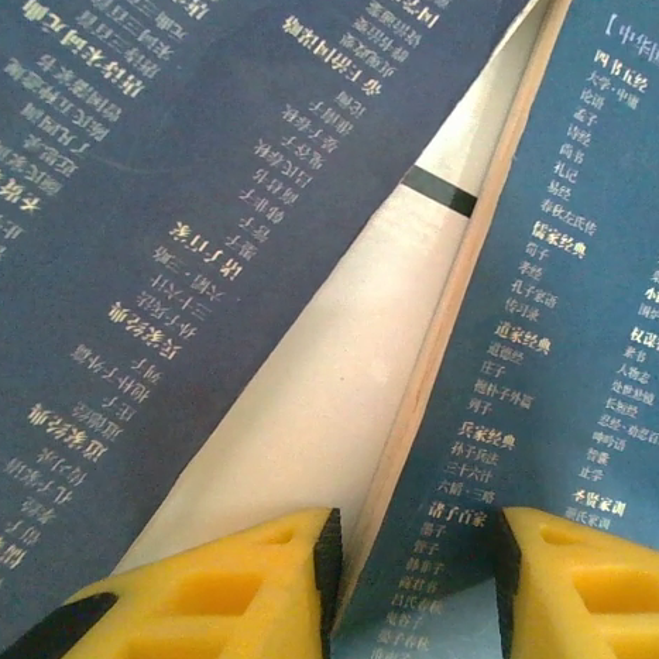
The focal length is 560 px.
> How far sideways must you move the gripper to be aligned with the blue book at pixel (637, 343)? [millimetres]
Right 39 mm
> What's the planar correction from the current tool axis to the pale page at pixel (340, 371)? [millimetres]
Left 13 mm, then up 25 mm
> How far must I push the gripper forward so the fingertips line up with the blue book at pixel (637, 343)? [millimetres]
19 mm
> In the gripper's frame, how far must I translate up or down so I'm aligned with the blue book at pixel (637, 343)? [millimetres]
Up 26 mm
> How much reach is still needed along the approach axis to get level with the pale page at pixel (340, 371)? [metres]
0.011 m
